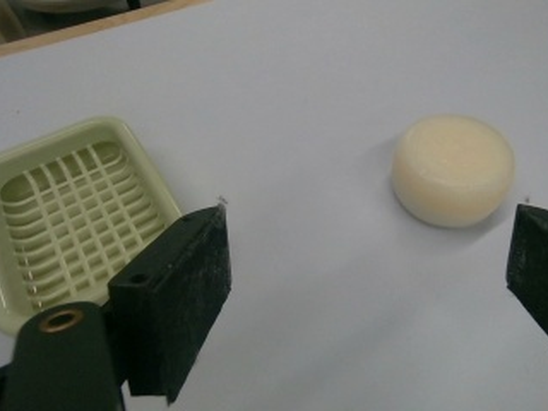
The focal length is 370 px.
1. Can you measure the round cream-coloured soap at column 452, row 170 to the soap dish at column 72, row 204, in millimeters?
It's about 205 mm.
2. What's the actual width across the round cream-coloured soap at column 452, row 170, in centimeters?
6.2 cm or so.
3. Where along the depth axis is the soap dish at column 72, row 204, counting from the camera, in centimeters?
20.1 cm.
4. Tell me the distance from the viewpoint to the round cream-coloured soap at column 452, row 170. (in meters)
The depth is 0.194 m.
